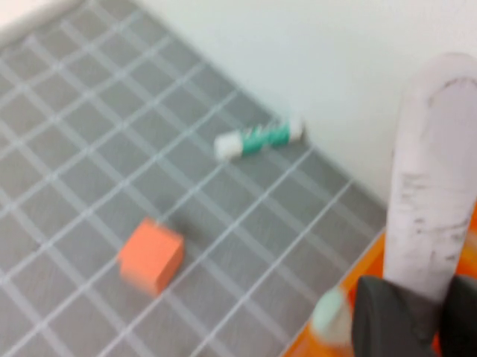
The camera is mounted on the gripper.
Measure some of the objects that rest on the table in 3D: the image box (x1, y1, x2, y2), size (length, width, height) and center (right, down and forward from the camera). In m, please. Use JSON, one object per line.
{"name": "orange cube", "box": [117, 219, 184, 295], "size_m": [0.043, 0.038, 0.037], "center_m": [-0.066, 0.063, 0.348]}

